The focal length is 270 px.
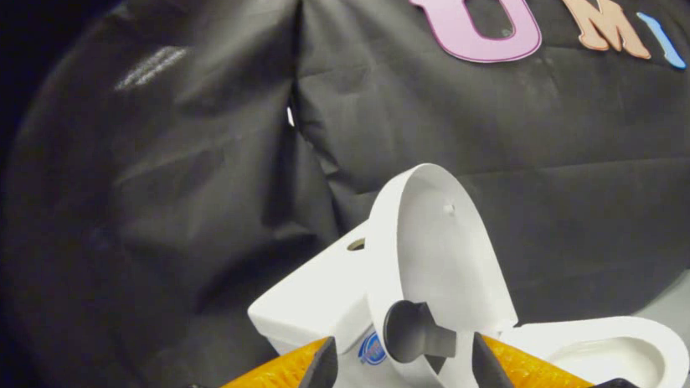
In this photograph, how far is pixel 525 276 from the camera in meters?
0.597

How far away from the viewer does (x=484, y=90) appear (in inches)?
21.23

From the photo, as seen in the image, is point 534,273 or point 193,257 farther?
point 534,273

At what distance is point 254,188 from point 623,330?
0.727 m

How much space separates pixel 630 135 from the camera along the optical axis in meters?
0.405

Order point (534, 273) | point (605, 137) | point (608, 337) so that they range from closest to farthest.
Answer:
point (608, 337) < point (605, 137) < point (534, 273)

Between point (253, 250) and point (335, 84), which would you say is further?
point (335, 84)

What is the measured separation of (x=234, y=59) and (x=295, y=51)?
225 mm

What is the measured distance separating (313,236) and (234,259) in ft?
0.599

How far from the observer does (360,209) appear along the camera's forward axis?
0.659 m

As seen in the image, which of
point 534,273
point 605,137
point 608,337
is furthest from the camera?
point 534,273

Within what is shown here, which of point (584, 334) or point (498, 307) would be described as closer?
point (584, 334)

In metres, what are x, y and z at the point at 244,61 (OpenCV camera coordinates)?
(-0.222, -0.314, 0.473)

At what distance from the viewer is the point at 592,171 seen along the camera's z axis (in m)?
0.474

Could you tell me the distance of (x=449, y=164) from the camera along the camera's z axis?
0.610m

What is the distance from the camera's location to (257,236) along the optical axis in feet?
1.396

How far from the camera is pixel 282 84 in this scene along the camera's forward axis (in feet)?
1.875

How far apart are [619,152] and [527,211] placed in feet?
1.103

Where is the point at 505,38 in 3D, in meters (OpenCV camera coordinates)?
(0.339, -0.457, 0.478)

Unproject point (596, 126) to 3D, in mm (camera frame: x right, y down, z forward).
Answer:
(588, -234, 446)

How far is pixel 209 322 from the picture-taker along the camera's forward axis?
336 millimetres

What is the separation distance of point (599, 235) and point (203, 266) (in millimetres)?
903

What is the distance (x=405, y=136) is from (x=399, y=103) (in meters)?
0.093
